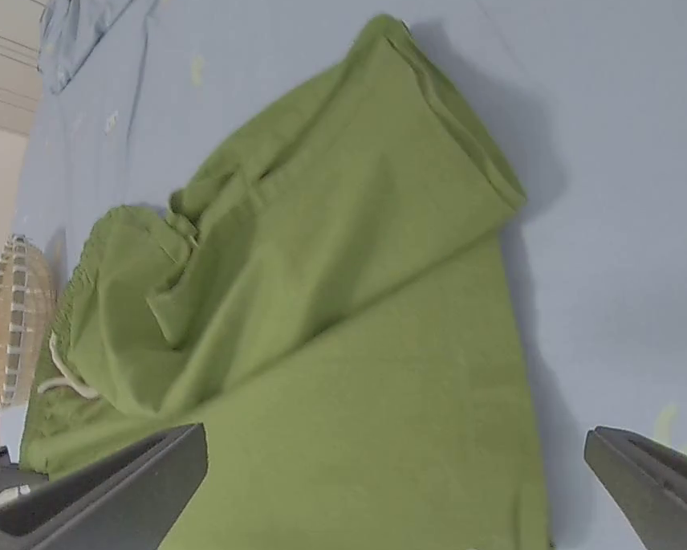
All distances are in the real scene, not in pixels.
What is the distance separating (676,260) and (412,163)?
0.114 metres

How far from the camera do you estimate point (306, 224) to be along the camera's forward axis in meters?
0.207

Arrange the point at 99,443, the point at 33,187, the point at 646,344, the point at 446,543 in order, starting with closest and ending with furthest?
the point at 646,344
the point at 446,543
the point at 99,443
the point at 33,187

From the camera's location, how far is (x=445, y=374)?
162 mm

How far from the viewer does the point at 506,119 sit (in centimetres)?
16.4

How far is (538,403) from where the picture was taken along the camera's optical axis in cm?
14.4

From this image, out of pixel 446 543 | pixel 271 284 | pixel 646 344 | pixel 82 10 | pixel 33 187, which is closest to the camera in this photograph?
pixel 646 344

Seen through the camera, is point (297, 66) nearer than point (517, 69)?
No

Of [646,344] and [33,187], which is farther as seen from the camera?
[33,187]

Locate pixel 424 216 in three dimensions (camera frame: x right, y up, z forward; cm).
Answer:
(3.4, 2.4, 17.0)

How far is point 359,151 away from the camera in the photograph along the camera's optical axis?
0.198m

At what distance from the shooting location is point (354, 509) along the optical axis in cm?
18.2

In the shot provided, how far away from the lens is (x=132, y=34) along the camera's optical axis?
1.750 ft

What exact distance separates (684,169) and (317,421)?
189 mm

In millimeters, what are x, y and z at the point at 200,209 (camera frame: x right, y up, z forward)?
(-103, 45, 291)

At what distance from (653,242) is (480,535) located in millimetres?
130

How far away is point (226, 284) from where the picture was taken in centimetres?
25.2

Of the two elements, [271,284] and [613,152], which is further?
[271,284]

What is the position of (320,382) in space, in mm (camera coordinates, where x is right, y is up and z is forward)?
(-11, -51, 196)

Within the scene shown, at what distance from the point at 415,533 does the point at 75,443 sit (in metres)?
0.316

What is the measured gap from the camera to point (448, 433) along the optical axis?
0.525 ft

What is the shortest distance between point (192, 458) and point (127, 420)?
0.841ft

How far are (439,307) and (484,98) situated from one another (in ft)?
0.319
